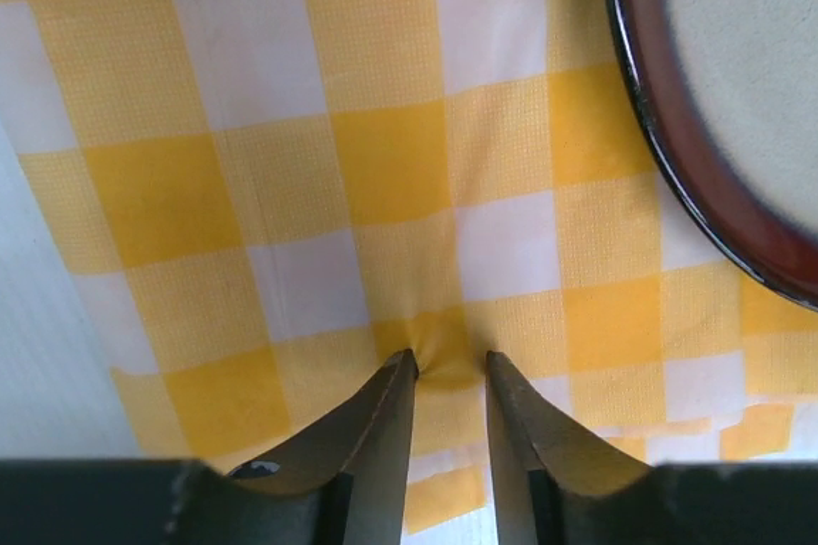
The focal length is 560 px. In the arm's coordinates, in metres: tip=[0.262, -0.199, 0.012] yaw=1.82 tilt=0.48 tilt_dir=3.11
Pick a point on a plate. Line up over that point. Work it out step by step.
Plate: pixel (760, 56)
Where the gripper would land: (430, 371)
Gap right in the image: about 0.068 m
Gap up in the image: about 0.078 m
Image right, in the arm's axes = (cos(yaw), sin(yaw)) = (cos(1.82), sin(1.82)) = (-0.247, 0.969)
Image up, in the arm's axes = (-sin(yaw), cos(yaw)) = (-0.969, -0.247)
Move = gap right * image right + gap up * image up = 0.068 * (-0.247, 0.969) + 0.078 * (-0.969, -0.247) = (-0.092, 0.047) m
New position = tip + move = (0.262, -0.199) + (-0.092, 0.047) = (0.170, -0.152) m
Length of the move = sqrt((-0.092)^2 + 0.047^2) = 0.103 m
Lined up before moving (within 0.02 m)? 0.103 >= 0.02, so no
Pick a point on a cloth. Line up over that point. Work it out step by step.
Cloth: pixel (310, 162)
Where the gripper would land: (430, 371)
Gap right in the image: about -0.026 m
Gap up in the image: about 0.055 m
Image right, in the arm's axes = (cos(yaw), sin(yaw)) = (cos(1.82), sin(1.82)) = (-0.247, 0.969)
Image up, in the arm's axes = (-sin(yaw), cos(yaw)) = (-0.969, -0.247)
Move = gap right * image right + gap up * image up = -0.026 * (-0.247, 0.969) + 0.055 * (-0.969, -0.247) = (-0.047, -0.039) m
New position = tip + move = (0.262, -0.199) + (-0.047, -0.039) = (0.215, -0.238) m
Length of the move = sqrt((-0.047)^2 + (-0.039)^2) = 0.061 m
Lined up before moving (within 0.02 m)? 0.061 >= 0.02, so no
